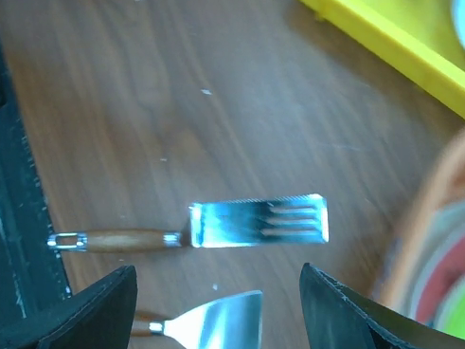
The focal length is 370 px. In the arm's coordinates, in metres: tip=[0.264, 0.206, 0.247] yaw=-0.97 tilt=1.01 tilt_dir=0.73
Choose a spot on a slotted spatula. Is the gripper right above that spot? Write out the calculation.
Slotted spatula: pixel (294, 218)
Going straight down, the gripper lands at: (266, 274)
Gap right in the picture ≈ 0.028 m
Gap up in the picture ≈ 0.056 m
Picture right, in the arm's axes = (cos(yaw), sin(yaw)) = (cos(-0.97), sin(-0.97)) = (0.565, -0.825)
Picture up, in the arm's axes = (-sin(yaw), cos(yaw)) = (0.825, 0.565)
Move = gap right * picture right + gap up * picture up = 0.028 * (0.565, -0.825) + 0.056 * (0.825, 0.565) = (0.062, 0.009) m
New position = tip + move = (0.264, 0.206) + (0.062, 0.009) = (0.326, 0.215) m
Distance to move = sqrt(0.062^2 + 0.009^2) = 0.063 m
Lined up (within 0.02 m)? 0.063 >= 0.02, so no
